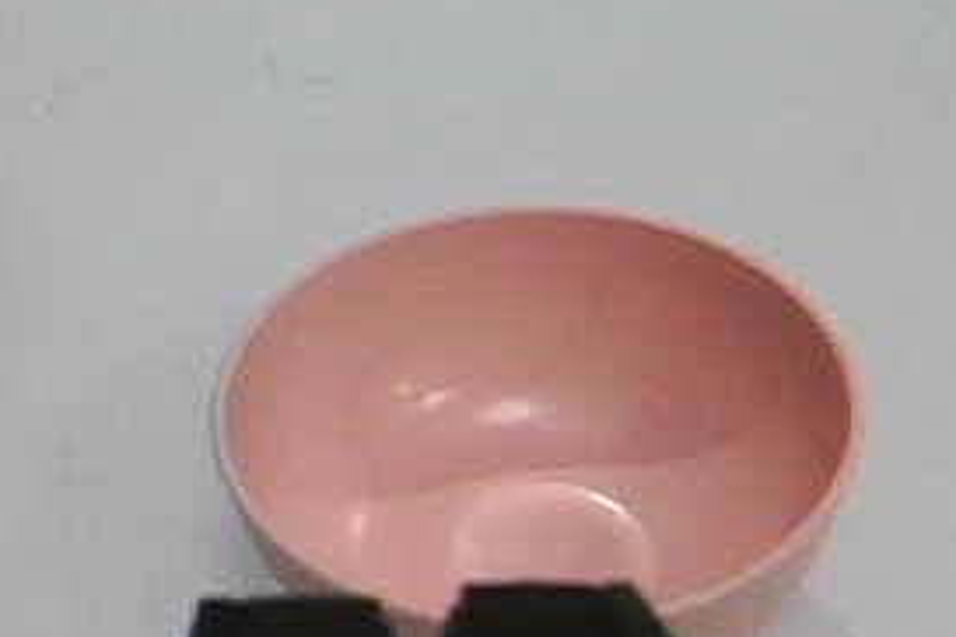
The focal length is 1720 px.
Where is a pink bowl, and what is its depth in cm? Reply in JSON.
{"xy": [495, 393], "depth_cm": 41.6}
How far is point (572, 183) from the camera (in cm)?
52.7
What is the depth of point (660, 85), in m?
0.572
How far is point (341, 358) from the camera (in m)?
0.401
